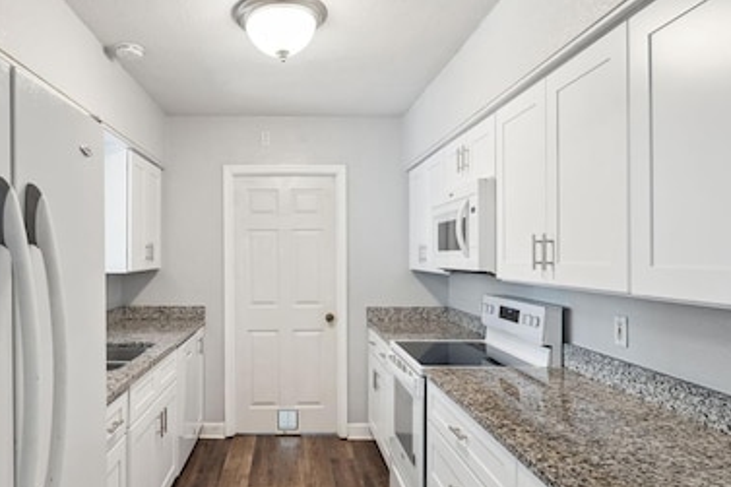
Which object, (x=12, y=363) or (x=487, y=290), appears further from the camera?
(x=487, y=290)

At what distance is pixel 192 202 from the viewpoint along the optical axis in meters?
4.09

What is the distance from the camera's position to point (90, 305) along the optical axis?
1.17 metres

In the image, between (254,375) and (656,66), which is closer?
(656,66)

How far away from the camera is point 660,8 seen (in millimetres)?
1490

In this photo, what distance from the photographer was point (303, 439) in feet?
13.4

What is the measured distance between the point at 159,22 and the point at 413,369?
78.0 inches

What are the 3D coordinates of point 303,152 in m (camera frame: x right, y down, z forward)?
(-0.50, -0.70, 4.21)

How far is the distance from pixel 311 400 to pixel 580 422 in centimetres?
283

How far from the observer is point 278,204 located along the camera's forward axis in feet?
13.8

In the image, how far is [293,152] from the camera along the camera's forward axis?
13.8 ft

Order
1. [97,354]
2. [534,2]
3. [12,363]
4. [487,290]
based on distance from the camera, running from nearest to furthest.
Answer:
[12,363] → [97,354] → [534,2] → [487,290]

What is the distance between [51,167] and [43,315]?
0.90 feet

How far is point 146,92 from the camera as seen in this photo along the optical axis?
346cm

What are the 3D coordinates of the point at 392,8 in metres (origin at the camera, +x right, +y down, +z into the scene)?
(0.10, -1.02, 2.45)

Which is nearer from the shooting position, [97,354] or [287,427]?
[97,354]

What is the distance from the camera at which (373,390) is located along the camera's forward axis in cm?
395

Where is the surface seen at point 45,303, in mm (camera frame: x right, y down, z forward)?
(-568, 106, 902)

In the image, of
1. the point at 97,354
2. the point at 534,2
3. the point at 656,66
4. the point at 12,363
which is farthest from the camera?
the point at 534,2

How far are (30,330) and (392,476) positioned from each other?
8.84ft

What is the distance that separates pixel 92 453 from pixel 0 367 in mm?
485

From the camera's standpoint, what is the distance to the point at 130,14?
7.72 feet

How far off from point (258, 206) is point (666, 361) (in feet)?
9.84
